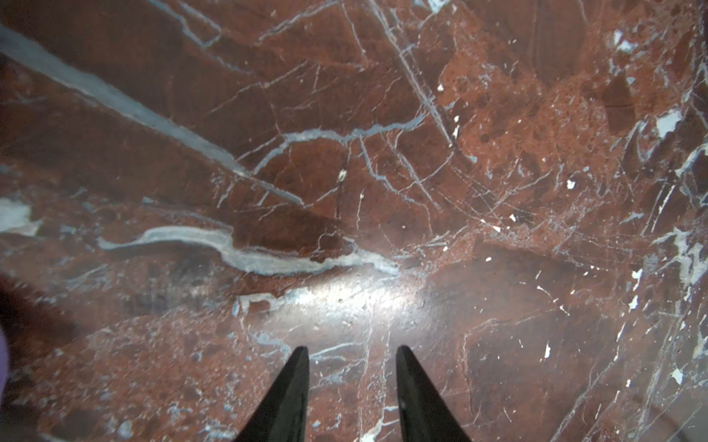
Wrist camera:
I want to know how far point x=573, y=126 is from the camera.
138 millimeters.
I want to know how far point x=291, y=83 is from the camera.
98 millimeters.
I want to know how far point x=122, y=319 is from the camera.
103 millimeters.
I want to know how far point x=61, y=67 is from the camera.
80 millimeters.
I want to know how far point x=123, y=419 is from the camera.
113 millimeters.
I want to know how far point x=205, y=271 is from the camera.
107 millimeters.
